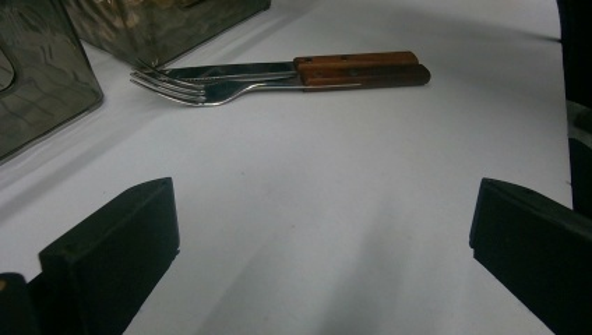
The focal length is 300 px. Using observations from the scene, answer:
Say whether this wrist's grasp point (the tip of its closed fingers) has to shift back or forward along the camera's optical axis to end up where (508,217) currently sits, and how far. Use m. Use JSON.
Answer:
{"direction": "back", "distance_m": 0.046}

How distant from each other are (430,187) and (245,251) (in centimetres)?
10.8

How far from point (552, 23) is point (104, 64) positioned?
45.2cm

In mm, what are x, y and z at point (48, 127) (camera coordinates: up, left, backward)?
(21, 132, -160)

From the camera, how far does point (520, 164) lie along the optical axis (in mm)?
191

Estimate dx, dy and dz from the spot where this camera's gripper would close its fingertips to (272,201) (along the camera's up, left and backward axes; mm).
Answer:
(-10, 21, -40)

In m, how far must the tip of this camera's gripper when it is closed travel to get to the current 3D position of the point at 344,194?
0.051

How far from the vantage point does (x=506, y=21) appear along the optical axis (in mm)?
331

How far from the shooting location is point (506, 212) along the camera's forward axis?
0.068 m

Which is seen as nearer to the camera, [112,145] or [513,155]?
[112,145]

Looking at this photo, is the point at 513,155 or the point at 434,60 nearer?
the point at 513,155

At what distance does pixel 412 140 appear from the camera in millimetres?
194

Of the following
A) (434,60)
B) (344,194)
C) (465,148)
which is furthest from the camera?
(434,60)

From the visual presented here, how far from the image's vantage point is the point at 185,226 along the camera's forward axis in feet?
0.459

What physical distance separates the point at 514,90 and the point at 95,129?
0.303 m

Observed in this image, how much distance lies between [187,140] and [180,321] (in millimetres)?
96

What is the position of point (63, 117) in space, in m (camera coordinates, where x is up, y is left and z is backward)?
(0.027, 0.127, -0.165)

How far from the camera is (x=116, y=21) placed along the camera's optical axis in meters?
0.184

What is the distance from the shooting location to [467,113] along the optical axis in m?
0.219

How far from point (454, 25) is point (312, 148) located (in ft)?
0.796

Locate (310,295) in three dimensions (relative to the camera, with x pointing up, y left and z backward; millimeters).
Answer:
(-54, -6, -127)

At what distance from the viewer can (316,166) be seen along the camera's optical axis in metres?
0.171

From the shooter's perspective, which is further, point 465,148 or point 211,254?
point 465,148

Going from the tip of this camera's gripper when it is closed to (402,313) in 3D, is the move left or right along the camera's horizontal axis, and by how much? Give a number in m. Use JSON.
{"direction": "right", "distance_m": 0.035}

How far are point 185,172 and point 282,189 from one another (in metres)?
0.052

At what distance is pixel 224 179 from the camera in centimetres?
15.9

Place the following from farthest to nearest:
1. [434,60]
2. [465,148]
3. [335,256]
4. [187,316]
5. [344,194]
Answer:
[434,60], [465,148], [344,194], [335,256], [187,316]
